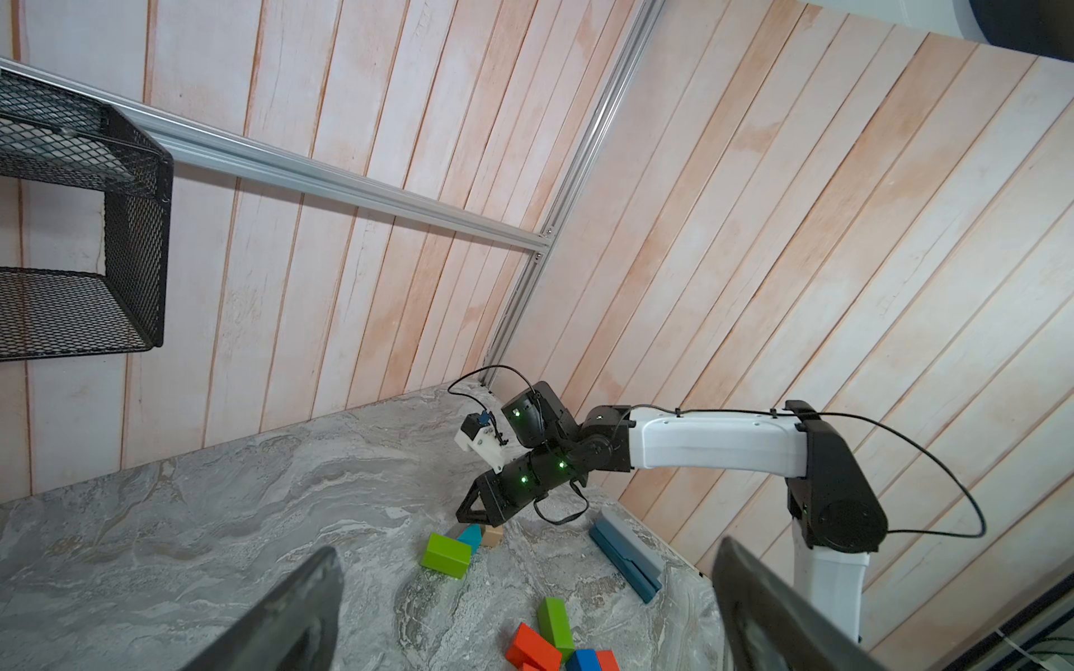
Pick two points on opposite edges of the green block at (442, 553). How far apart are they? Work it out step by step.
Real size ≈ 5.9 cm
Edge pixels: (426, 548), (468, 563)
Size in pixels = sqrt((468 - 426)^2 + (563 - 548)^2) = 45 px
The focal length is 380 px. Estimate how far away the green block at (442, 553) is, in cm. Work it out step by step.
Depth = focal length * real size / size in pixels = 380 * 5.9 / 45 = 49.8 cm
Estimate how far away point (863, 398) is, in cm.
67.6
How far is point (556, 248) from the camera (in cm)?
92.5
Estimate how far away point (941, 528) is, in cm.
63.7
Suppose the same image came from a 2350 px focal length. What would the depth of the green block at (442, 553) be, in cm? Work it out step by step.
Depth = focal length * real size / size in pixels = 2350 * 5.9 / 45 = 308.1 cm
